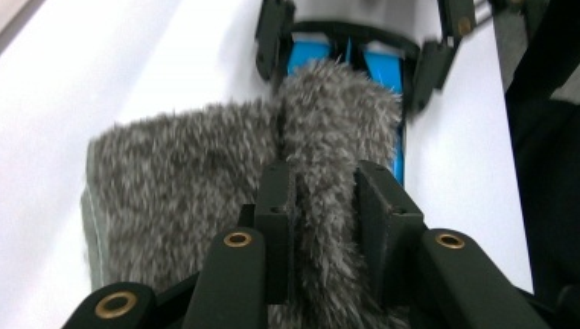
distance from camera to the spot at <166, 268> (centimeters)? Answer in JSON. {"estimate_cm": 10}
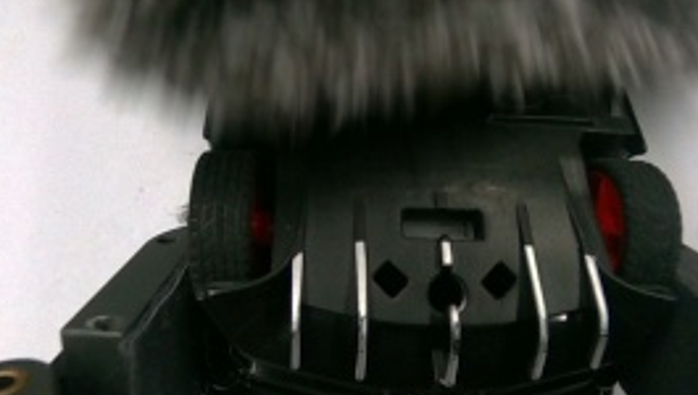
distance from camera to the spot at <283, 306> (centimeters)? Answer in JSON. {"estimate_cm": 7}
